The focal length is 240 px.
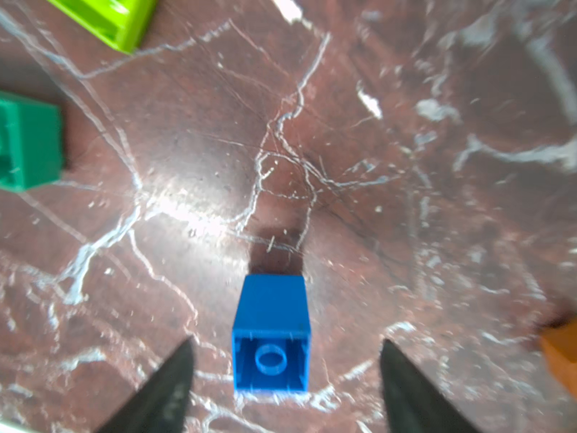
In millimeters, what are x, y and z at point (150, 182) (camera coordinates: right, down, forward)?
(-68, -16, 119)

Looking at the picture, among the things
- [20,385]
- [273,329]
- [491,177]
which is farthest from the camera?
[20,385]

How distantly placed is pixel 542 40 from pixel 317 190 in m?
0.110

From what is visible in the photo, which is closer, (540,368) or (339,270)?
(339,270)

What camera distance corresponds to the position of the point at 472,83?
0.107m

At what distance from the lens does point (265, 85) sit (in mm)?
106

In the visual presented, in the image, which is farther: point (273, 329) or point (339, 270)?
point (339, 270)

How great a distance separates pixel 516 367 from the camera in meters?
0.163

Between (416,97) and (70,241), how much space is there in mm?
185

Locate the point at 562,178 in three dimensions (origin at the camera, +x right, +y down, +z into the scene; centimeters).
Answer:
(13.6, -1.8, 12.2)

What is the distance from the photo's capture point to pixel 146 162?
0.116 m

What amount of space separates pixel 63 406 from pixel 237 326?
0.172 metres

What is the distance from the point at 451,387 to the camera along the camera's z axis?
0.169 meters

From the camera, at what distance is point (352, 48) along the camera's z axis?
0.334ft

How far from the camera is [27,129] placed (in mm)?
92

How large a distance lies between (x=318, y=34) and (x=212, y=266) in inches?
4.55

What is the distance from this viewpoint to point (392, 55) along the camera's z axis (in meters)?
0.103

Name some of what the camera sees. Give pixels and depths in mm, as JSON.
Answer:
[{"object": "small blue square lego brick", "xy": [272, 333], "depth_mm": 98}]
